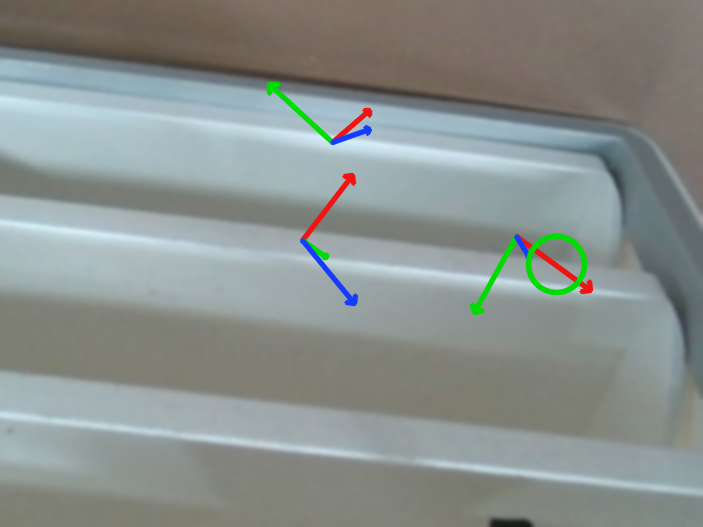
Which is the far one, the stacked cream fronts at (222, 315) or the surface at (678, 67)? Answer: the surface at (678, 67)
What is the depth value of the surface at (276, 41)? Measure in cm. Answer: 29 cm
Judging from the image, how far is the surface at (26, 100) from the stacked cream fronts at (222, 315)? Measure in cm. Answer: 11 cm
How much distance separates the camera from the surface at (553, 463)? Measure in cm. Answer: 19 cm
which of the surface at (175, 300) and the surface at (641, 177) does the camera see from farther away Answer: the surface at (641, 177)
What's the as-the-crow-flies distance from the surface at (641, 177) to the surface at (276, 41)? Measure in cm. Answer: 13 cm
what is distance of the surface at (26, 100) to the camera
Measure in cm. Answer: 28 cm
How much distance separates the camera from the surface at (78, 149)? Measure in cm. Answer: 29 cm
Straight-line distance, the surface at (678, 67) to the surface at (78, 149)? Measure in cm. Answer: 21 cm
